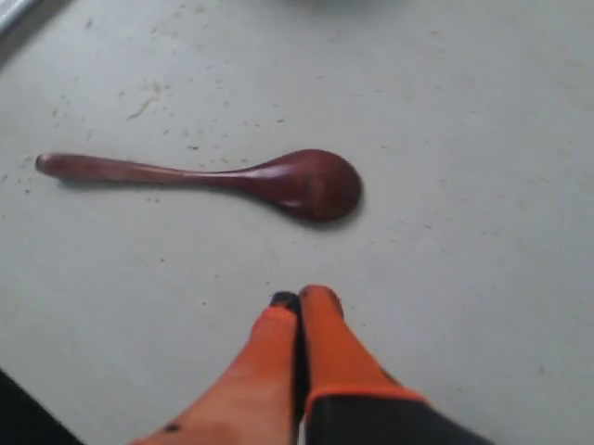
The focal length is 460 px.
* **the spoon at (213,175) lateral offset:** left: 4.7 cm
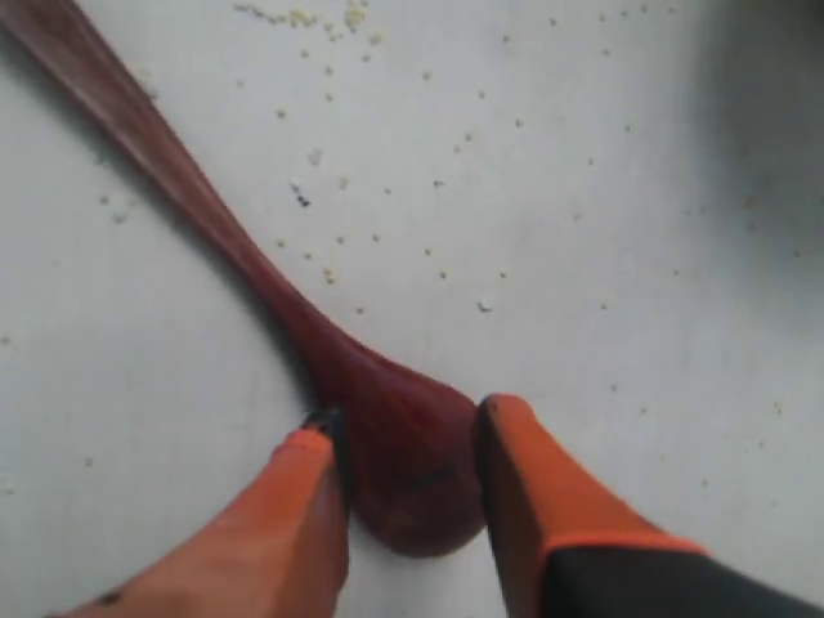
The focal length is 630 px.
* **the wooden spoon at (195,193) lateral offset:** left: 4.5 cm
